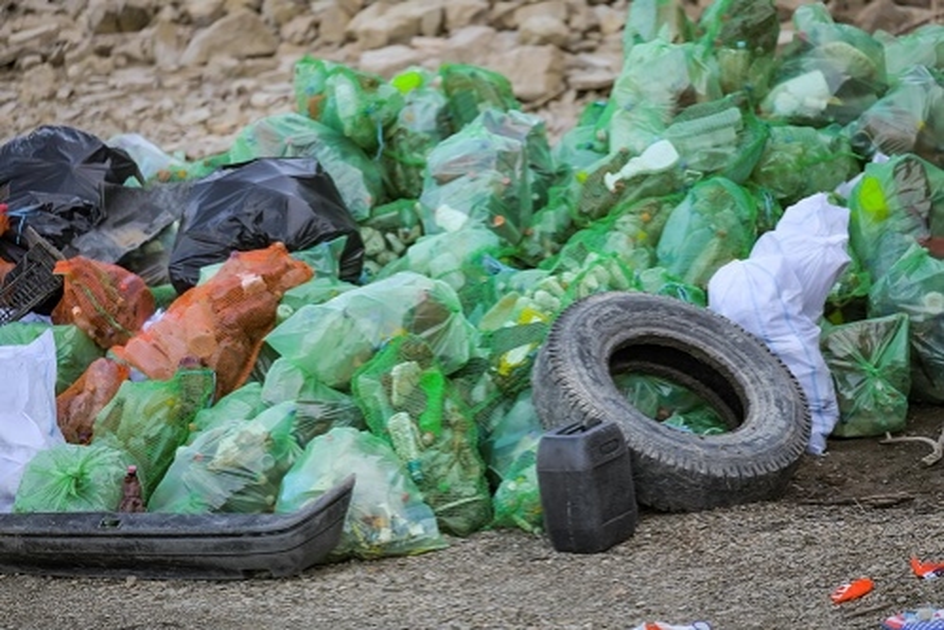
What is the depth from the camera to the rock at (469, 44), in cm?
1968.7
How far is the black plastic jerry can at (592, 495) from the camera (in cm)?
892.2
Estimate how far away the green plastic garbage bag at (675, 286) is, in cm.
1167.2
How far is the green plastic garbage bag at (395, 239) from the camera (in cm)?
1368.7
